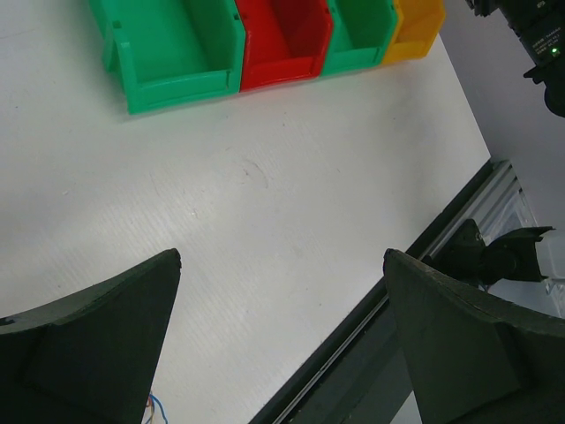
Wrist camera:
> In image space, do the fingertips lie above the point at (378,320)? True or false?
True.
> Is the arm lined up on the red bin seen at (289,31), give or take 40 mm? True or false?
False.
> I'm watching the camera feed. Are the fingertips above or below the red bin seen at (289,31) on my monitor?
Below.
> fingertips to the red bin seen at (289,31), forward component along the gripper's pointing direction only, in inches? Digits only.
14.8
